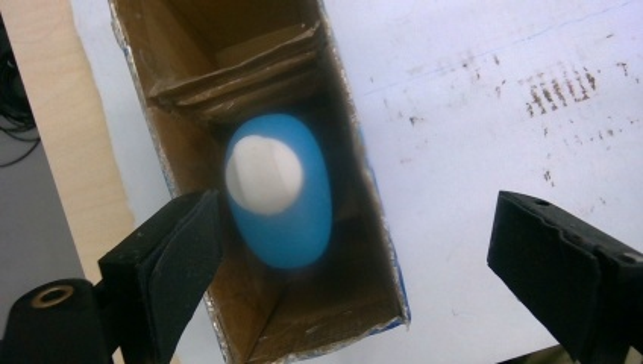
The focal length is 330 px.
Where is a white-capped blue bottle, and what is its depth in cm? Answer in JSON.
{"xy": [278, 185], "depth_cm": 13.6}
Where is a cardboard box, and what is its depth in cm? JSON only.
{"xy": [220, 81], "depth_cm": 19.1}
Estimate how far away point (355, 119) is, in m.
0.16
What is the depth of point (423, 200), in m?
0.33
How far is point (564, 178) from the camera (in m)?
0.33
